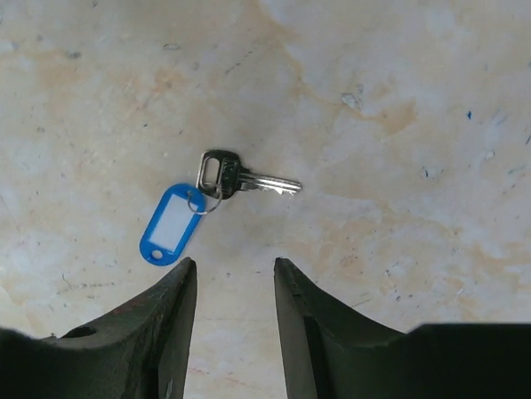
the silver blade depth along approach from the fingertips: 4.7 cm
the silver blade horizontal offset from tool tip: 0.5 cm to the right
